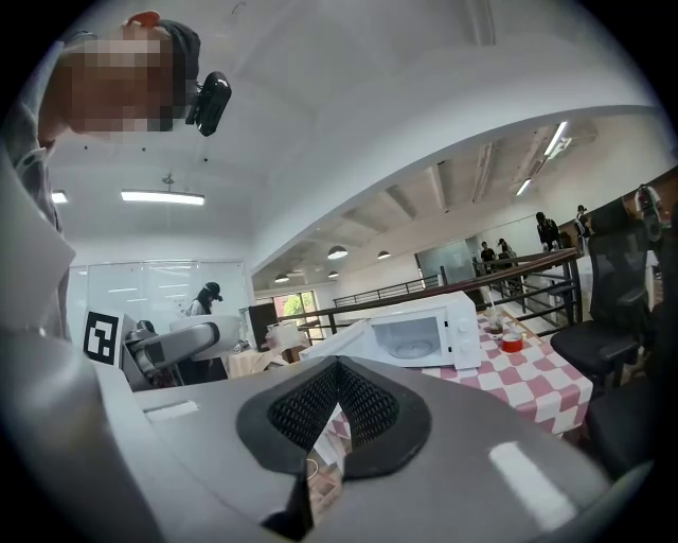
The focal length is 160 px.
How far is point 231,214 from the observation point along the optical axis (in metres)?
3.213

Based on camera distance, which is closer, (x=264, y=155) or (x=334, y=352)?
(x=334, y=352)

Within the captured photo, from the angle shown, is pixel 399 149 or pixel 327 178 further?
pixel 327 178

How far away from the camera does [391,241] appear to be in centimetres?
671.4

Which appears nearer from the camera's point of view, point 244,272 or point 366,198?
point 366,198

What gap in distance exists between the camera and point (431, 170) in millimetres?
3281

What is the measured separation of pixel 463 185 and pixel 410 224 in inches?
100.80

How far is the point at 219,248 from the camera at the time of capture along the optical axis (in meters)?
2.943

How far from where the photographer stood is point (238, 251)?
3.250m

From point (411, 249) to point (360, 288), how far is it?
2926 mm

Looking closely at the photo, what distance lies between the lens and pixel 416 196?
4810 millimetres

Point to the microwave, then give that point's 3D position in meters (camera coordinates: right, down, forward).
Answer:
[423, 335], at (0.434, 0.330, 0.752)

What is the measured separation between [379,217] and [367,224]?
0.566 meters

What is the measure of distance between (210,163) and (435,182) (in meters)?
5.293

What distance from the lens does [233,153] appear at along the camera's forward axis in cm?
193.5

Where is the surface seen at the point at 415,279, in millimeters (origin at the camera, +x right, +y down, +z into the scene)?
(3137, 288, 6272)

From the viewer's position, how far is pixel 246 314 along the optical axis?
5.224 ft

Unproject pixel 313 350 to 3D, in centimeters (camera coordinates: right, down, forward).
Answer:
(-8.0, 23.1, 44.5)
